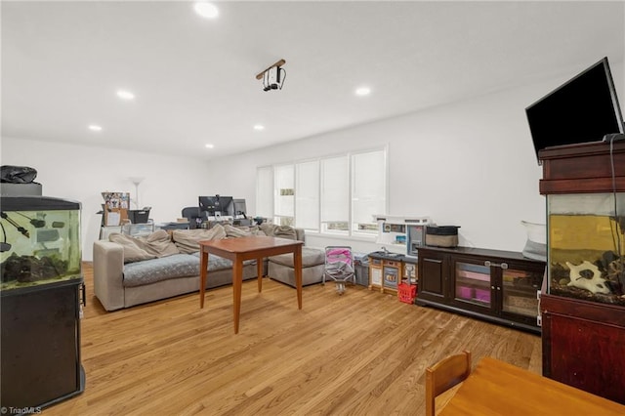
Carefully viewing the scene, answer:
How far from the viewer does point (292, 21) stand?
1982 mm

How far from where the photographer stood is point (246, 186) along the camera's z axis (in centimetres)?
681

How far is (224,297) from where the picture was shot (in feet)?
11.7

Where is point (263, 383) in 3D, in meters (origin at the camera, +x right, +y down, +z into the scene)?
(-0.34, 1.22, 1.89)

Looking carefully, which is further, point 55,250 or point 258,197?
point 258,197

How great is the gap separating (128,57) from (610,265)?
3.51m

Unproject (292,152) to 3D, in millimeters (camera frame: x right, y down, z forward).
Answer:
(-416, -1147, 5672)

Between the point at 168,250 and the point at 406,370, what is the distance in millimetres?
3552

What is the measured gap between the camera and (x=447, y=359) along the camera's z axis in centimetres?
93

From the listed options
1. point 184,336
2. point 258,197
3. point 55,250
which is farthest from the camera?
point 258,197

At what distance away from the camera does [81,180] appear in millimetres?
5996

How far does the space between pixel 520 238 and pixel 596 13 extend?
2.11m

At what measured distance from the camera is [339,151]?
485 cm

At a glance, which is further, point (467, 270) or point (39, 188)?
point (467, 270)

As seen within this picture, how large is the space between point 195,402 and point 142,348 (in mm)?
964

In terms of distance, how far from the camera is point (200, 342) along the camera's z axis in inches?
95.6

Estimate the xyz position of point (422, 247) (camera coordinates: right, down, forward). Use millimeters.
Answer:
(1346, 485, 3342)

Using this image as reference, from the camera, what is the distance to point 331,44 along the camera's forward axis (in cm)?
227

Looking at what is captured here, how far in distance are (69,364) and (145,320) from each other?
1187mm

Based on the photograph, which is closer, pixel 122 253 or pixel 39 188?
pixel 39 188

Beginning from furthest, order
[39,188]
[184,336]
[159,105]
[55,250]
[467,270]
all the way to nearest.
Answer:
[159,105] > [467,270] > [184,336] > [39,188] > [55,250]

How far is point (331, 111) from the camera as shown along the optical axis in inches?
153

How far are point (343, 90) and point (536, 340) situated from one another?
3160mm
